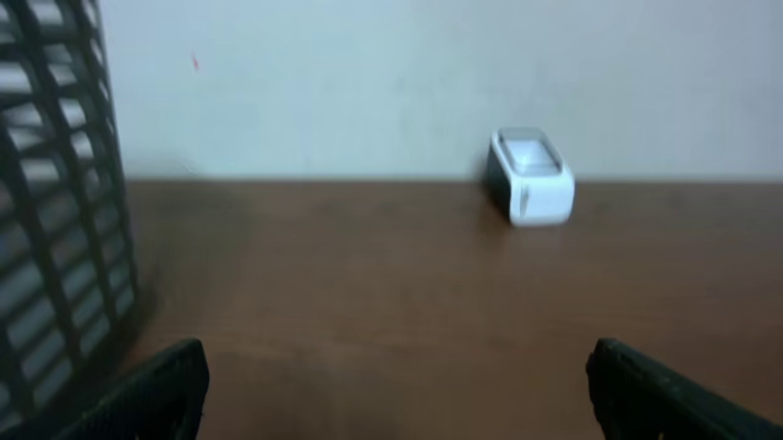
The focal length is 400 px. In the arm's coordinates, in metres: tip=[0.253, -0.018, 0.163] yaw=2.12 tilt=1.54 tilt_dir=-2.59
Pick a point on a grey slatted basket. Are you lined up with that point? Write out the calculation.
Grey slatted basket: pixel (69, 287)
Spot straight below the gripper: below the image
Gap right in the image ≈ -0.186 m
Gap up in the image ≈ 0.115 m
Image right, in the arm's axes = (cos(yaw), sin(yaw)) = (cos(2.12), sin(2.12)) = (-0.522, 0.853)
Image up, in the arm's axes = (-sin(yaw), cos(yaw)) = (-0.853, -0.522)
Move = gap right × image right + gap up × image up = -0.186 × (-0.522, 0.853) + 0.115 × (-0.853, -0.522) = (-0.001, -0.219) m
Goal = tip + move = (0.253, -0.018) + (-0.001, -0.219) = (0.252, -0.237) m
Distance to move = √((-0.001)² + (-0.219)²) = 0.219 m
Lined up (within 0.02 m)? 0.219 ≥ 0.02, so no
